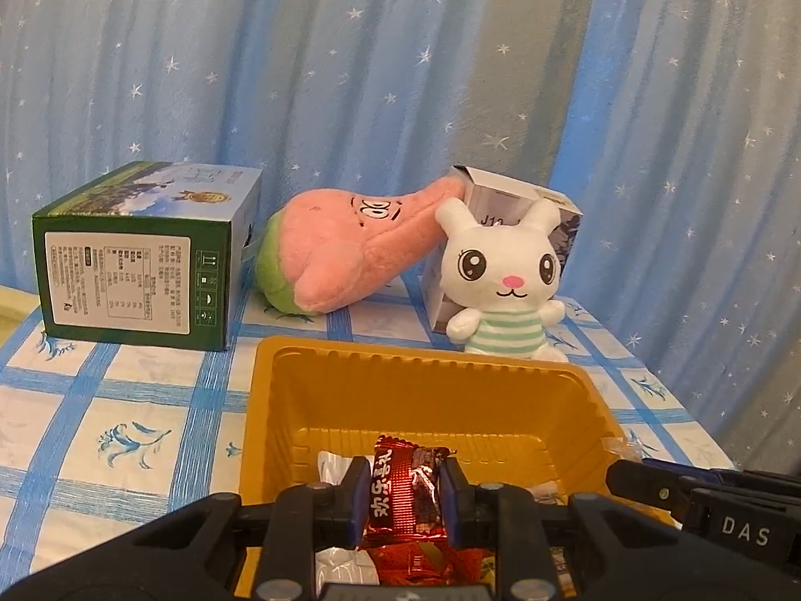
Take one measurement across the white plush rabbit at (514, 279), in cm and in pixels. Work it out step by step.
Actual span ~ 11.7 cm
Opposite edges: (441, 283), (558, 277)
Apparent span = sqrt((558 - 441)**2 + (283 - 277)**2) = 117 px
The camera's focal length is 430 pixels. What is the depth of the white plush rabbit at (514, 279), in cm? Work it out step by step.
Distance = focal length * actual span / apparent span = 430 * 11.7 / 117 = 43.0 cm
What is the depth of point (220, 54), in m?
0.510
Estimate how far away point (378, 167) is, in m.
0.662
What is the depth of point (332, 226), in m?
0.427
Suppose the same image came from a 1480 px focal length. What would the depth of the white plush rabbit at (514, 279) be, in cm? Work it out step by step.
Distance = focal length * actual span / apparent span = 1480 * 11.7 / 117 = 148.0 cm
